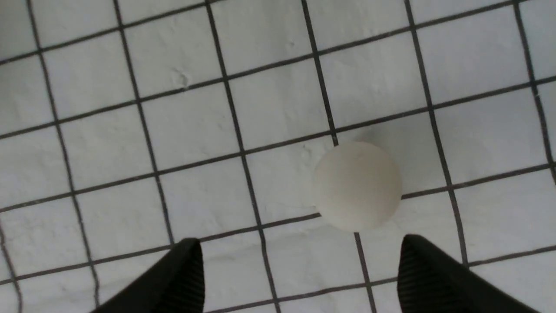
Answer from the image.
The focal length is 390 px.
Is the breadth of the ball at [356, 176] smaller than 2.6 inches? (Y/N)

Y.

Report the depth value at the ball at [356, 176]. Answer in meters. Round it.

0.20 meters.

